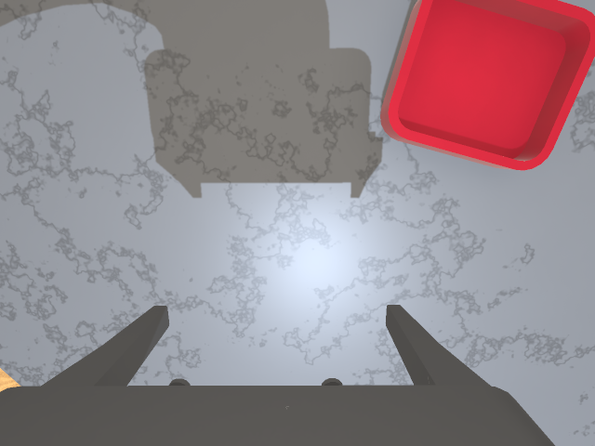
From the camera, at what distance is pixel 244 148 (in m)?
0.21

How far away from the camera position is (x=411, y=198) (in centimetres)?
21.8

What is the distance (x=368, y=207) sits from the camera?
220mm

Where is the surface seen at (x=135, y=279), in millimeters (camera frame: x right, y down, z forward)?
(-126, 44, 236)

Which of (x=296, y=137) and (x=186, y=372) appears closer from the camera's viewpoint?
(x=296, y=137)

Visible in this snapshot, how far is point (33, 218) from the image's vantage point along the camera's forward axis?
8.90 inches

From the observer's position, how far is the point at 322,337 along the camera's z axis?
24.5cm

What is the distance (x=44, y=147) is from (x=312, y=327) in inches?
9.32

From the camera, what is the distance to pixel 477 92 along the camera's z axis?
0.20 metres

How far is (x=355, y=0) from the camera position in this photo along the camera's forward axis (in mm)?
190

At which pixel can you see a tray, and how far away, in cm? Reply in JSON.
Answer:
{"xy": [489, 78], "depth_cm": 19.6}

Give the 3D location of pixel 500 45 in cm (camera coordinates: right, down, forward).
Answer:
(12.8, -11.2, 19.2)

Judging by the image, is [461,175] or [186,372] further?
[186,372]

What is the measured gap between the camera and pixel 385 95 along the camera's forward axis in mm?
203

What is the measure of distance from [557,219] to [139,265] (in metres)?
0.31

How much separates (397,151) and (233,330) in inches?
7.28

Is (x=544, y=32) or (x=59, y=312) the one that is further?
(x=59, y=312)

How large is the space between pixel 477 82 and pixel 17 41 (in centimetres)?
30.1
